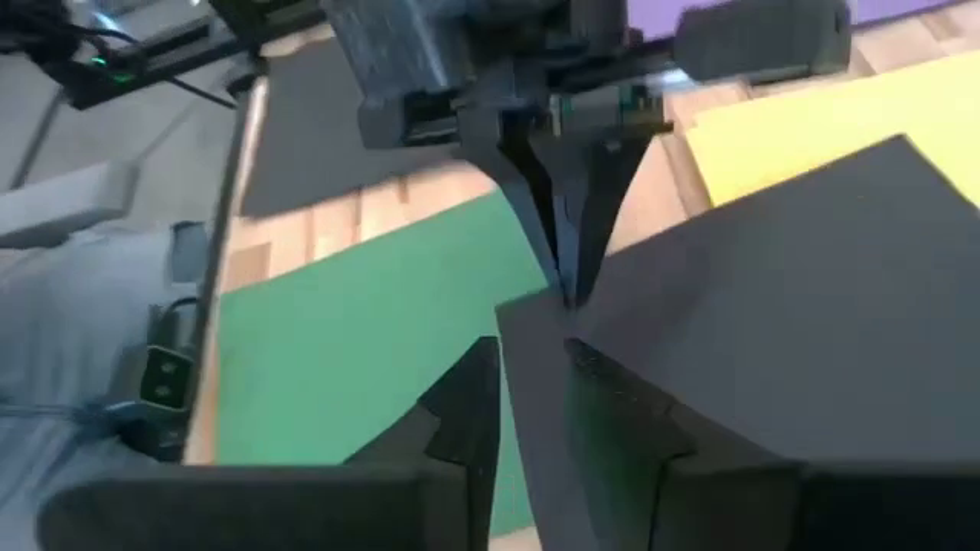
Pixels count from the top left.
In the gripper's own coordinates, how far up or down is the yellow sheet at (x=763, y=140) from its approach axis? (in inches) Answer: 1.0 in up.
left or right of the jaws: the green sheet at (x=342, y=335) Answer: Left.
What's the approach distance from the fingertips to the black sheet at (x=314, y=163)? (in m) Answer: Around 0.386 m.
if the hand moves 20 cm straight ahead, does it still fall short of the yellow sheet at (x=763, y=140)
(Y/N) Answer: Y.
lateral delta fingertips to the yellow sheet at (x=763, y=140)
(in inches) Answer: 7.1 in to the right.
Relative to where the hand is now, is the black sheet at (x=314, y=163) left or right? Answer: Left.
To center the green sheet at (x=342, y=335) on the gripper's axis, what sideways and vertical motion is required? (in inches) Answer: 4.8 in to the left, 4.6 in down.
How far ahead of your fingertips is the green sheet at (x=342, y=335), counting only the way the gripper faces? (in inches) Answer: Around 9.4 in.
